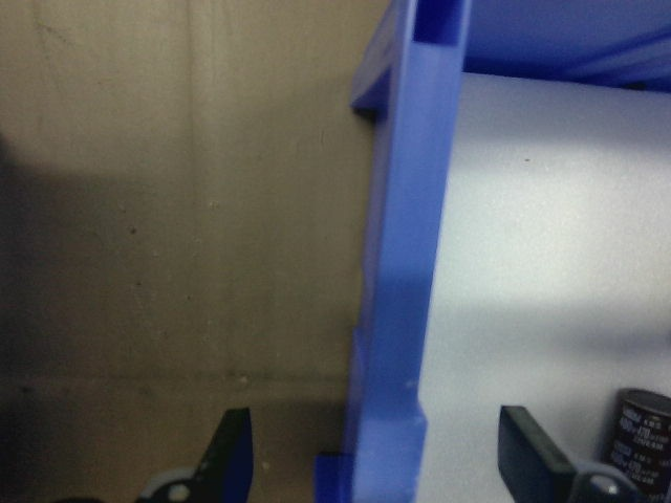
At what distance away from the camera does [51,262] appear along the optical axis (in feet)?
0.755

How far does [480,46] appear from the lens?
0.603 feet

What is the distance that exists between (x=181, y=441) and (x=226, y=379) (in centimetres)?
4.3

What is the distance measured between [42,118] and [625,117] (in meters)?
0.266

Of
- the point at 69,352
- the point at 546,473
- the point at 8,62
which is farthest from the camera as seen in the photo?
the point at 69,352

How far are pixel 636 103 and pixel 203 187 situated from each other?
0.205 m

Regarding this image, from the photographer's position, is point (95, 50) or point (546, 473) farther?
point (95, 50)

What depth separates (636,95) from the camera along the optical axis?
0.223 metres

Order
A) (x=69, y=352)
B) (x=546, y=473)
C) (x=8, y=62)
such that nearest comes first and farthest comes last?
(x=546, y=473), (x=8, y=62), (x=69, y=352)

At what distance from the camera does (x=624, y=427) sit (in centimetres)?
22.5

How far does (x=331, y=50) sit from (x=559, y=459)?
18.0 cm

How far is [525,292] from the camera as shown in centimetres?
23.8

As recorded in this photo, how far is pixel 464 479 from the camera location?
0.841 ft

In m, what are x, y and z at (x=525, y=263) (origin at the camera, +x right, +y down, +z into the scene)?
(0.091, 0.006, 0.236)

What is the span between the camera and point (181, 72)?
0.705 ft

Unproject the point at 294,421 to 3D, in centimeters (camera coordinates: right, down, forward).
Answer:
(-2.4, 9.0, 25.4)

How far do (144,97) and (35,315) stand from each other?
0.119 meters

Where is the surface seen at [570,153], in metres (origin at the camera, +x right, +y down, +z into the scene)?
(0.108, -0.046, 0.227)

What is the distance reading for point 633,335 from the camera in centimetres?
24.6

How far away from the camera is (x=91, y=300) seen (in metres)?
0.235

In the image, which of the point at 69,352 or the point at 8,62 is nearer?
the point at 8,62

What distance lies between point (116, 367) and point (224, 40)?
0.166 meters

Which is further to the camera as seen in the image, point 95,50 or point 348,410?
point 348,410
